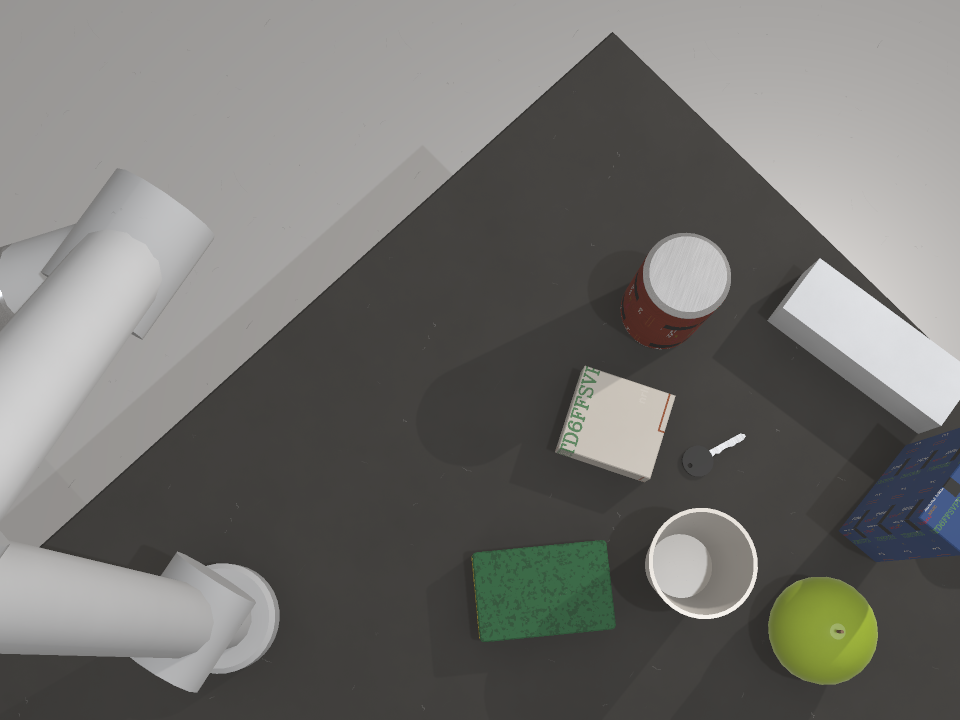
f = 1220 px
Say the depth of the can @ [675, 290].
Roughly 0.903 m.
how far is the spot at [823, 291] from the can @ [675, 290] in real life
Roughly 0.155 m.
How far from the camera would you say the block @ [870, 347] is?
Roughly 0.977 m.
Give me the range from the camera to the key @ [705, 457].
Roughly 1.000 m.
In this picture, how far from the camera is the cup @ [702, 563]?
Roughly 0.983 m.
